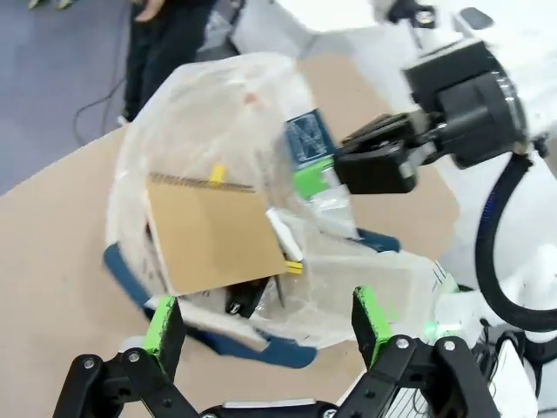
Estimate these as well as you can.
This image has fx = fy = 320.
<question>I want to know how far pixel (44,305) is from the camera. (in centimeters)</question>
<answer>About 33.9 cm</answer>
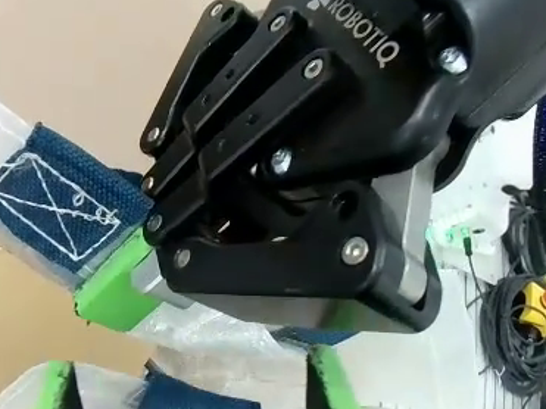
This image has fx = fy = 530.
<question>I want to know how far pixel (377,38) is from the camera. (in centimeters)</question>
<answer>About 11.6 cm</answer>
